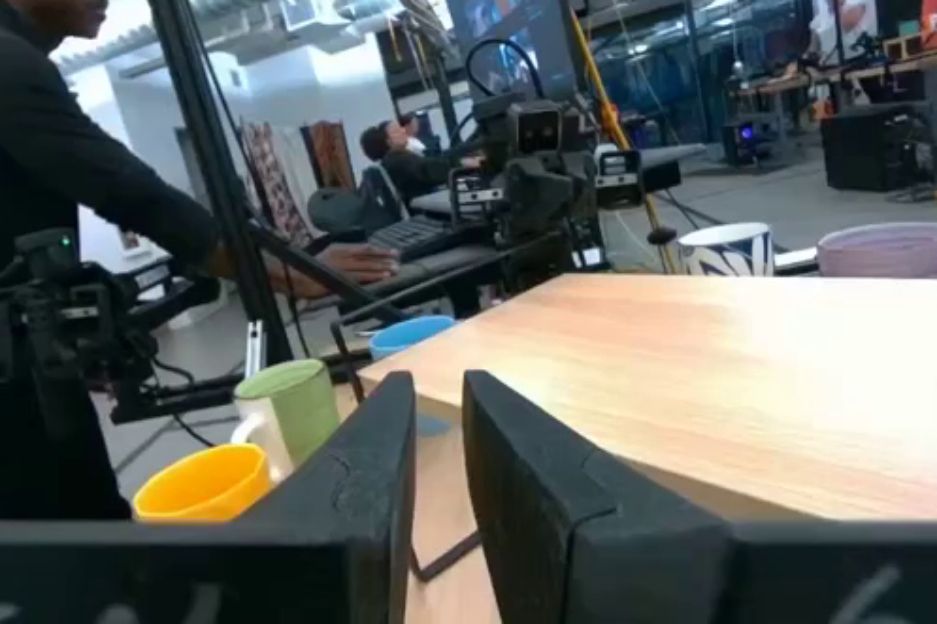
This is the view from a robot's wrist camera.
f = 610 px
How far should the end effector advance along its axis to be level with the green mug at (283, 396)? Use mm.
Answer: approx. 357 mm
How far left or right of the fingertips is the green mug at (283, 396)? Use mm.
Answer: 97 mm to the left
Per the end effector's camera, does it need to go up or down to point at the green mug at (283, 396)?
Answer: down
